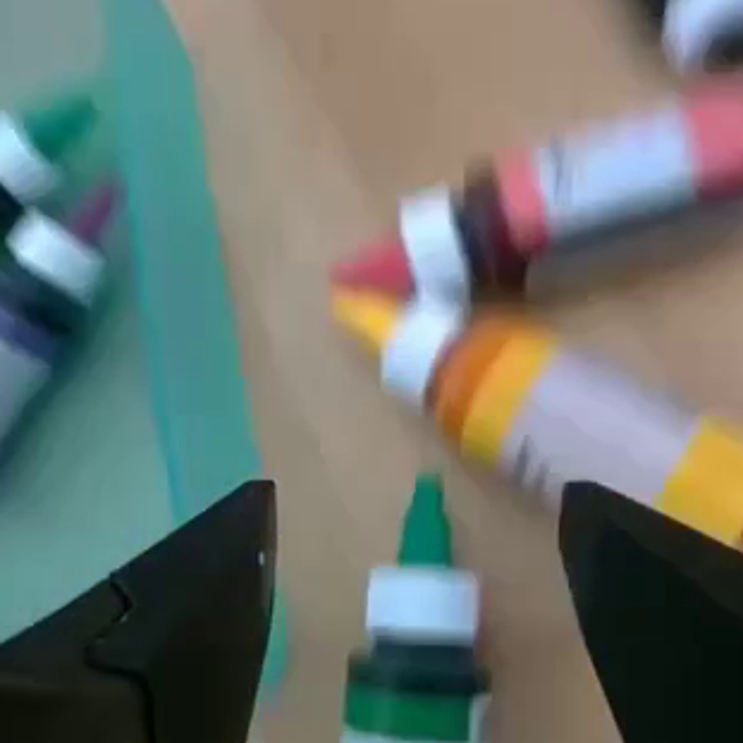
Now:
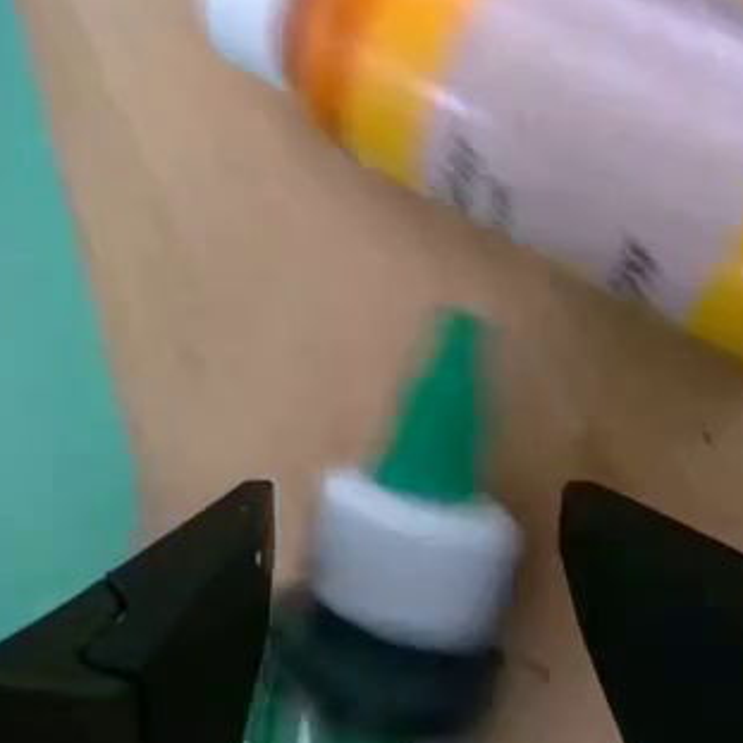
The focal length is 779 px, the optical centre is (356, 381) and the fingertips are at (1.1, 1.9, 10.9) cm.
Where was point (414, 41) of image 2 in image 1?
[510, 389]
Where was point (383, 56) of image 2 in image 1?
[492, 394]
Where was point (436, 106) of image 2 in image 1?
[514, 422]
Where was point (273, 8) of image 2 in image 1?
[433, 365]
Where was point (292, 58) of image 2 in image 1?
[431, 398]
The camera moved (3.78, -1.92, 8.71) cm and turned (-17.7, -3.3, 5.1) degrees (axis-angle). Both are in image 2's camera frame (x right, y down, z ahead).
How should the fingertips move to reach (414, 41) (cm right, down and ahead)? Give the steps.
In image 1: (510, 389)
Lens distortion: small
Corrected for the turn = (510, 389) rotated by (17.7, 3.3, -5.1) degrees = (555, 123)
Shift in x = 555 - 414 = 141 px
Pixels from centre = 555 - 356 = 199 px
Depth = (focal length * move right - pixels from centre * move ahead) / shift = (779 * 3.78 - 199 * 8.71) / 141 = (2944.62 - 1733.29) / 141 = 1211.33 / 141 = 8.6 cm
Right of the camera = (x - centre x) * depth / focal length = (414 - 356) * 8.6 / 779 = 0.6 cm
Down from the camera = (y - centre y) * depth / focal length = (41 - 381) * 8.6 / 779 = -3.8 cm
Offset = (right, down, depth) - fingertips = (0.6, -3.8, 8.6) - (1.1, 1.9, 10.9) = (-0.5, -5.7, -2.3) cm
Is that point where the fingertips would close? no
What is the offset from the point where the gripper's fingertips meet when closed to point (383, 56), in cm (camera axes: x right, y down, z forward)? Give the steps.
In image 1: (492, 394)
Lens distortion: small
Corrected for the turn = (492, 394) rotated by (17.7, 3.3, -5.1) degrees = (536, 130)
Shift in x = 536 - 383 = 153 px
Pixels from centre = 536 - 356 = 180 px
Depth = (focal length * move right - pixels from centre * move ahead) / shift = (779 * 3.78 - 180 * 8.71) / 153 = (2944.62 - 1567.8) / 153 = 1376.82 / 153 = 9.0 cm
Right of the camera = (x - centre x) * depth / focal length = (383 - 356) * 9.0 / 779 = 0.3 cm
Down from the camera = (y - centre y) * depth / focal length = (56 - 381) * 9.0 / 779 = -3.8 cm
Offset = (right, down, depth) - fingertips = (0.3, -3.8, 9.0) - (1.1, 1.9, 10.9) = (-0.8, -5.7, -1.9) cm
Is that point where the fingertips would close? no
